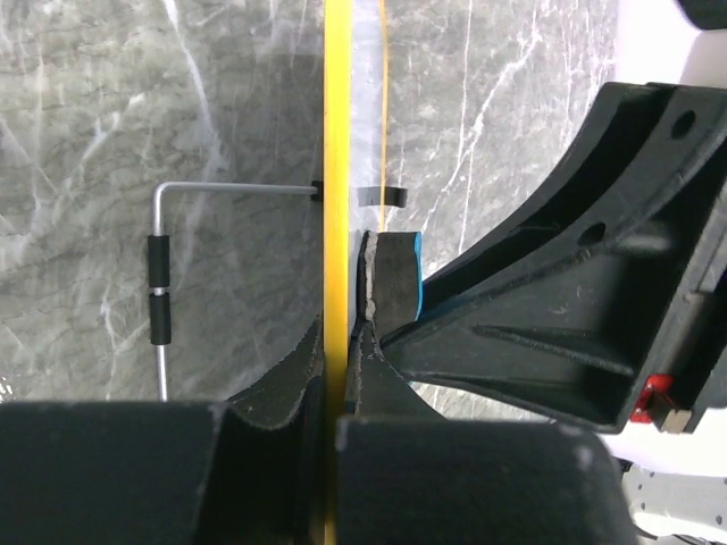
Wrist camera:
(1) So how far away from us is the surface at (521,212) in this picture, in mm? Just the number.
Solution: 158
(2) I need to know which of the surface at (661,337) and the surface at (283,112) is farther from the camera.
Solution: surface at (283,112)
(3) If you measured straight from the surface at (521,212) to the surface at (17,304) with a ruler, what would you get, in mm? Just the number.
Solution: 211
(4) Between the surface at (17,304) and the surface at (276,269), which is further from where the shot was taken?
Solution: surface at (276,269)
